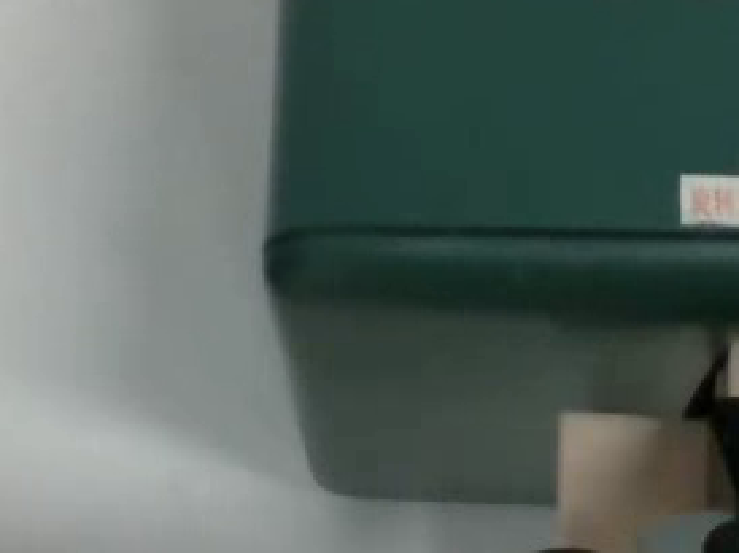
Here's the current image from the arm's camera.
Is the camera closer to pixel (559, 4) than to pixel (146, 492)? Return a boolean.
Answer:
True
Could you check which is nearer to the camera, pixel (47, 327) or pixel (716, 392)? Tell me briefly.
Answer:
pixel (716, 392)
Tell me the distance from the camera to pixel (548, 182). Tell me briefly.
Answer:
Around 19.4 cm.
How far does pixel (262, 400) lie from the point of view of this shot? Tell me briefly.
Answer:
Somewhere near 34.7 cm.
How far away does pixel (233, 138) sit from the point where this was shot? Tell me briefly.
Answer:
I'd estimate 36.6 cm.
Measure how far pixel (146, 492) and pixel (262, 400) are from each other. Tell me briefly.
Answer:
Just about 3.0 cm.
